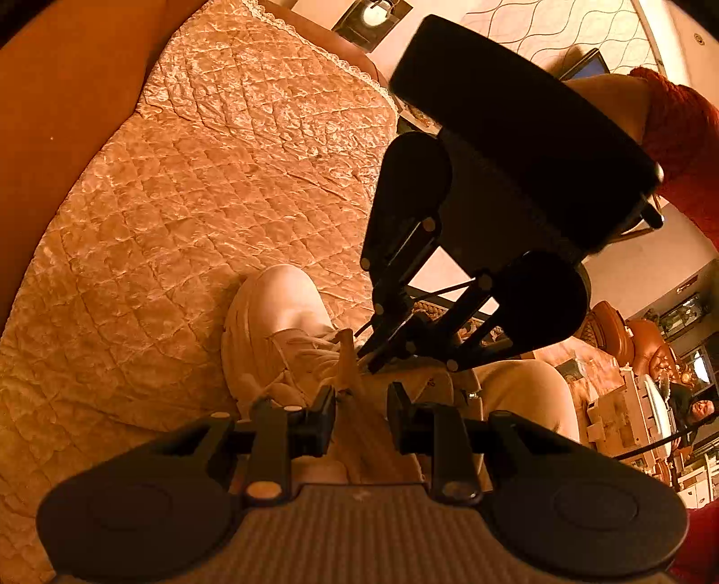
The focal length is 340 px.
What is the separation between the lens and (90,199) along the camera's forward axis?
11.01 inches

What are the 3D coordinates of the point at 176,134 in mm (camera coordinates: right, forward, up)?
(-299, 416, 284)

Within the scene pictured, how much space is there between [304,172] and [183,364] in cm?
39.9

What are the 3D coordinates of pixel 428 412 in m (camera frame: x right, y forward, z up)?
(0.020, 0.096, -0.030)

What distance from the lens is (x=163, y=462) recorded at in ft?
0.198

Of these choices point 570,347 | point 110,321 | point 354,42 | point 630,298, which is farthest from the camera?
point 630,298

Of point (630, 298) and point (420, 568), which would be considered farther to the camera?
point (630, 298)

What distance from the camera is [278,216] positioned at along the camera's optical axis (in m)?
0.462

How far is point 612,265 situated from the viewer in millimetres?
3148

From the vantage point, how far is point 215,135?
46.9 cm

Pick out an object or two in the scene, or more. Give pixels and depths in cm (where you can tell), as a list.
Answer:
- red sleeve (683, 134)
- quilted cover (202, 179): 40.3 cm
- white sneaker (279, 314): 30.0 cm
- brown leather seat (54, 112)

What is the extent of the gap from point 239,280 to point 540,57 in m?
2.108

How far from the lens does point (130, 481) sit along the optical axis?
5.2cm

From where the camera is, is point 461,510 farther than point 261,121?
No

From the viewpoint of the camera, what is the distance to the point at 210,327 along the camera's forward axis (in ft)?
1.044

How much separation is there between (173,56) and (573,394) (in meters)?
1.071

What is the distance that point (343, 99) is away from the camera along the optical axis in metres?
0.561

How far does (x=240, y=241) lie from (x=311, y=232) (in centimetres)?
12.3
